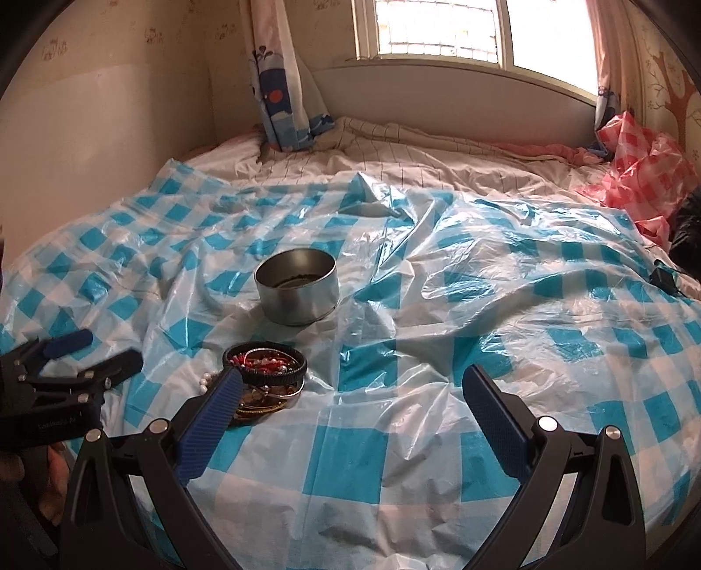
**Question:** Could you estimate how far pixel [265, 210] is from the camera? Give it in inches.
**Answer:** Roughly 23.4 in.

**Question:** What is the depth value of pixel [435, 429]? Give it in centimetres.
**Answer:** Roughly 17.6 cm from the viewpoint.

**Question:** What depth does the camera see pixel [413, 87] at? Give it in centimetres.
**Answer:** Pixel [413, 87] sits about 85.2 cm away.

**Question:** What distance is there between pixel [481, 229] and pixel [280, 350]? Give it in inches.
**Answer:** Just about 14.0 in.

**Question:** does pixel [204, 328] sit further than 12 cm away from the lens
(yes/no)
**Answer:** Yes.

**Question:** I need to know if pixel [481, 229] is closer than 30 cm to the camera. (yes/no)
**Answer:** No.

